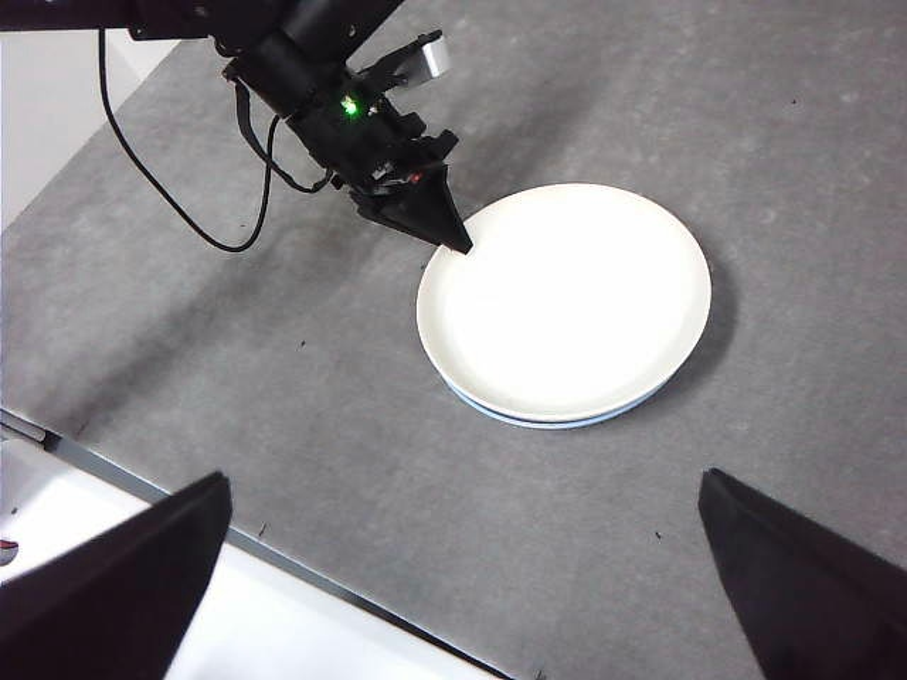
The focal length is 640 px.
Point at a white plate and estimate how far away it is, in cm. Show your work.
Position in the image: (567, 298)
Edges: (417, 303), (709, 303)
Size in pixels = 709 − 417 = 292 px
Real size ≈ 21.4 cm
Distance = focal length × real size / size in pixels = 640 × 21.4 / 292 = 46.9 cm
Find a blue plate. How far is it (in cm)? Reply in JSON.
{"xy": [527, 422], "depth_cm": 43.1}
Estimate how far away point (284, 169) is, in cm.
66.9
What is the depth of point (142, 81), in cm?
84.9
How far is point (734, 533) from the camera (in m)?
0.107
